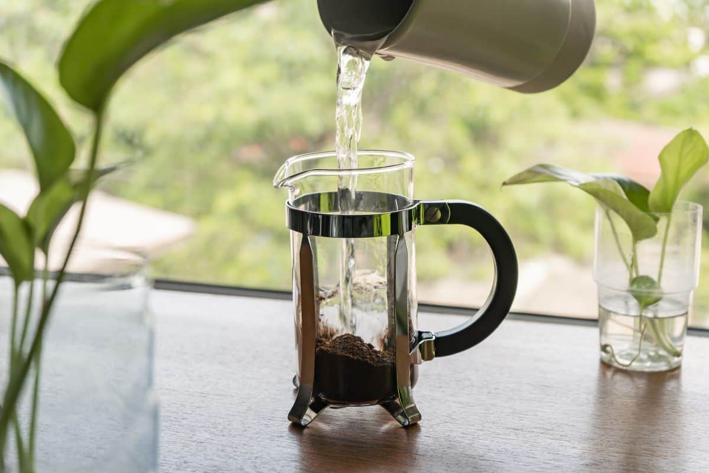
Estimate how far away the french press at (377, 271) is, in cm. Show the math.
Edge pixels: (401, 152), (403, 425)
Physical span: about 22.4 cm
Span in pixels = sqrt((403 - 401)^2 + (425 - 152)^2) = 273 px
Focal length: about 770 px
Depth = focal length * physical span / span in pixels = 770 * 22.4 / 273 = 63.2 cm
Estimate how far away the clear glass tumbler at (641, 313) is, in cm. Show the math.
Edge pixels: (676, 203), (675, 368)
Physical span: about 16.1 cm
Span in pixels = sqrt((676 - 675)^2 + (368 - 203)^2) = 165 px
Depth = focal length * physical span / span in pixels = 770 * 16.1 / 165 = 75.1 cm
